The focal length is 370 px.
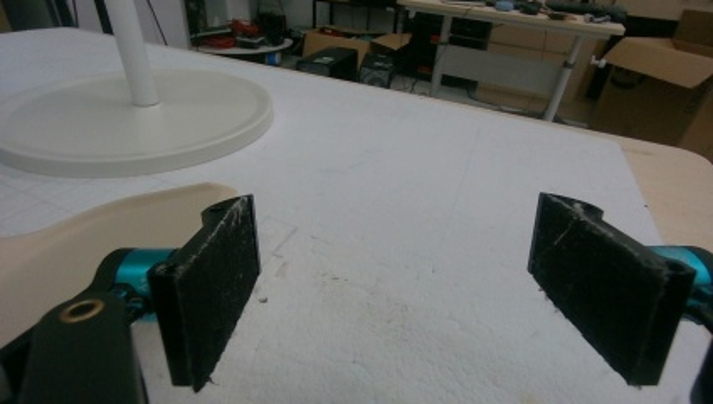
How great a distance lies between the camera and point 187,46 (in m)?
2.353

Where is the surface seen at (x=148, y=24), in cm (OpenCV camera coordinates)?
(-114.9, -97.8, 200.5)

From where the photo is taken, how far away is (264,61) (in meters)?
2.868

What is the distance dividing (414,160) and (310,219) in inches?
4.26

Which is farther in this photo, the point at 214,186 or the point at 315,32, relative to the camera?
the point at 315,32

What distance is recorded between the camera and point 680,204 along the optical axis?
292mm

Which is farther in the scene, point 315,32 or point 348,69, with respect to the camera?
point 315,32

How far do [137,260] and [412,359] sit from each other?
0.107 meters

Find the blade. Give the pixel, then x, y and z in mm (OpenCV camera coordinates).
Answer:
(83,234), at (-139, 17, 185)

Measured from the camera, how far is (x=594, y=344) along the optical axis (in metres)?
0.077

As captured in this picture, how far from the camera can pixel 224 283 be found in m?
0.078

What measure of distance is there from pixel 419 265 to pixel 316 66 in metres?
1.623

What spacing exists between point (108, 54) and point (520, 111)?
2.235m

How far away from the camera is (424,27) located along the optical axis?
8.955 ft

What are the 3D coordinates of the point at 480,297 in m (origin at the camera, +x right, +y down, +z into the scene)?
(0.058, 0.045, 0.171)

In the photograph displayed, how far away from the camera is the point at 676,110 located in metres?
1.625

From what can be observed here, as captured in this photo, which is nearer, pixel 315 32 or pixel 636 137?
pixel 636 137

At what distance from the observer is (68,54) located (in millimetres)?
454
